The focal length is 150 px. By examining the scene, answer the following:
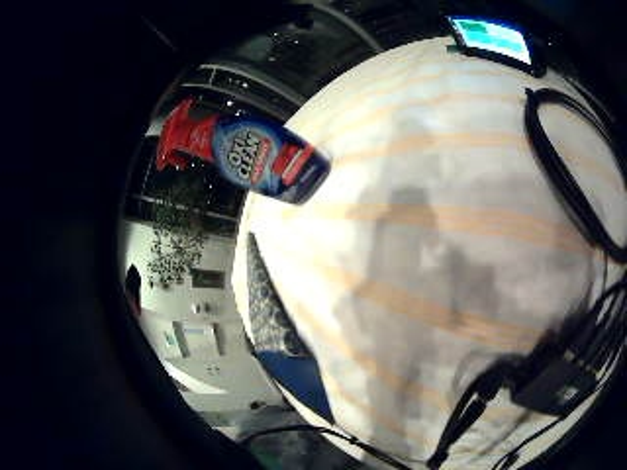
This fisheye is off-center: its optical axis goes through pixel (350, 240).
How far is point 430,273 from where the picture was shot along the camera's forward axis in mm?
87

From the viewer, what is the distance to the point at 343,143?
6.75 inches

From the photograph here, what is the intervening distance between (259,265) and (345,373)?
0.267 m

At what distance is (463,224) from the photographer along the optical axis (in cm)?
7.6

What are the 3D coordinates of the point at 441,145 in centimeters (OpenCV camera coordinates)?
(6.9, -7.2, 8.8)

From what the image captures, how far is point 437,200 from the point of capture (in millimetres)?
89

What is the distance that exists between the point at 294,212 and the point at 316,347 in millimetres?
196

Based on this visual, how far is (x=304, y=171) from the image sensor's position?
0.525 ft

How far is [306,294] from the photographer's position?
0.173 metres

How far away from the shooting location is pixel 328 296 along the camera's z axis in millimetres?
147

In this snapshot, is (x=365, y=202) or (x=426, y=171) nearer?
(x=426, y=171)

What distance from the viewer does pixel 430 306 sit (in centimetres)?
8.2

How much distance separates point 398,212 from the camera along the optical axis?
0.355 ft

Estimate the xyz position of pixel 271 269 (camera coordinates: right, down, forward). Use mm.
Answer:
(-156, 57, 268)

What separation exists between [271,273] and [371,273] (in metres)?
0.231

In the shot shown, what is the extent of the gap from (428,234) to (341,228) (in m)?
0.083

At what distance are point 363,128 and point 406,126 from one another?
0.061 meters

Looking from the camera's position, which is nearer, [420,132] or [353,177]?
[420,132]

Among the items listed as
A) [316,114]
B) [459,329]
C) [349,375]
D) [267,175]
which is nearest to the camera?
[459,329]

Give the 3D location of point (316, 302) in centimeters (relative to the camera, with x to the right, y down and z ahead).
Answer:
(-3.9, 7.1, 15.8)

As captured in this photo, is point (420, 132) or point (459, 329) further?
point (420, 132)

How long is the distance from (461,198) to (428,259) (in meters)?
0.045

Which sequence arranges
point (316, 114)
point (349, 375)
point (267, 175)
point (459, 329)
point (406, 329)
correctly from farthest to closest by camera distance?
1. point (316, 114)
2. point (267, 175)
3. point (349, 375)
4. point (406, 329)
5. point (459, 329)
